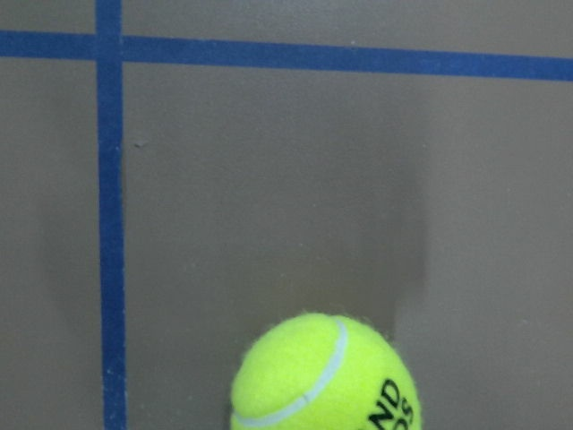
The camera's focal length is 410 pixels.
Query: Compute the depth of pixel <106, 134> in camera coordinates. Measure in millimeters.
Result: 170
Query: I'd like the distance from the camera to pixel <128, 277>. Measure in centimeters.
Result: 17.7
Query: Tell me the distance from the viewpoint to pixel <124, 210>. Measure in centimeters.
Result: 17.4
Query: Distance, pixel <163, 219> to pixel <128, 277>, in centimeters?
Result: 2.9
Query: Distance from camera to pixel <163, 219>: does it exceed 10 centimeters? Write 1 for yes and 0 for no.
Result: 1
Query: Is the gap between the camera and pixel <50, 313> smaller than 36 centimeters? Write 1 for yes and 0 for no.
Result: 1
